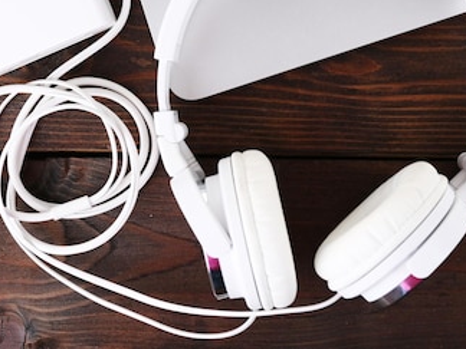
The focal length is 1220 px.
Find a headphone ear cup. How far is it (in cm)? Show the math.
Pixel: (262, 229)
Edges: (245, 151), (281, 306)
Size in pixels = sqrt((281 - 245)^2 + (306 - 151)^2) = 159 px
Actual size: about 7.4 cm
Depth = focal length * actual size / size in pixels = 1220 * 7.4 / 159 = 56.8 cm
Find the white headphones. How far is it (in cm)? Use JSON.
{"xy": [249, 177], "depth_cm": 57.6}
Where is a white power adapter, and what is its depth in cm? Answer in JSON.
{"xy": [25, 10], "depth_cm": 63.3}
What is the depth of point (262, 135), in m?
0.655
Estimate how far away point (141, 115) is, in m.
0.646
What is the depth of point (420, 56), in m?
0.655
